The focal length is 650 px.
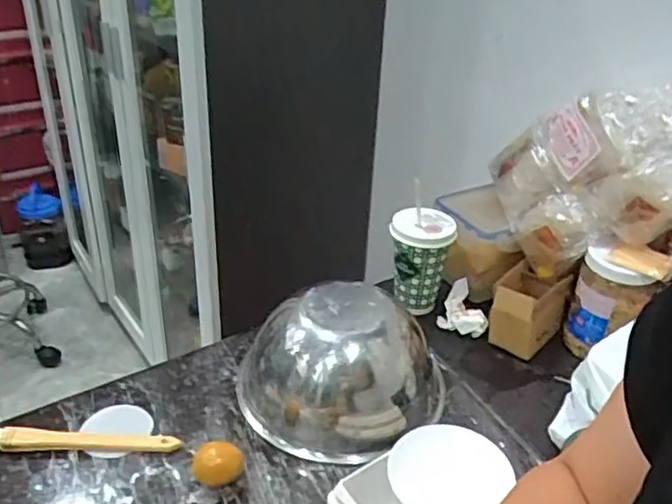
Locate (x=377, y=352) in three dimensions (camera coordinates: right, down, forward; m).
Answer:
(0.048, 0.118, 0.757)

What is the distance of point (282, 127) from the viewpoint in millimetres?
1123

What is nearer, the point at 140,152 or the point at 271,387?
the point at 271,387

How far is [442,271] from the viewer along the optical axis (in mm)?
936

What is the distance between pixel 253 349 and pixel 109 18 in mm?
1133

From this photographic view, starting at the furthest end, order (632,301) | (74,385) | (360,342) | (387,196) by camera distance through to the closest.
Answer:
(74,385)
(387,196)
(632,301)
(360,342)

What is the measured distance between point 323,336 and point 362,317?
5.1 centimetres

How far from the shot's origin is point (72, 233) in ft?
8.591

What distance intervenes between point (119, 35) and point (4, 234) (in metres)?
1.370

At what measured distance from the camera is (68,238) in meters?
2.618

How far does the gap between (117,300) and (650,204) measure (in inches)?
71.37

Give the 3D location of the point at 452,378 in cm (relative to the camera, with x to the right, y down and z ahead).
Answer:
(15.3, 16.6, 84.5)

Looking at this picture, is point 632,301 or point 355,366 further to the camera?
point 632,301

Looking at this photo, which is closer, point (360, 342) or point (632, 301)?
point (360, 342)

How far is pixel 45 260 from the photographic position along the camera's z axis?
2.702 m

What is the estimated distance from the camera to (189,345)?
212.2 cm

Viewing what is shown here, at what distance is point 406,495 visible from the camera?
624 millimetres

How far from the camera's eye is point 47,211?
2548 mm

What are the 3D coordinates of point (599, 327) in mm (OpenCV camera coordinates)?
(345, 99, 845)

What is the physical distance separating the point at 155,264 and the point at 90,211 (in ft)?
1.870

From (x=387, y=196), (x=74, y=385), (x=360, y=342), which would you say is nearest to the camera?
(x=360, y=342)

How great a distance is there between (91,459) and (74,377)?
1.429 metres

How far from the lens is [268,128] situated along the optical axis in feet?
3.628
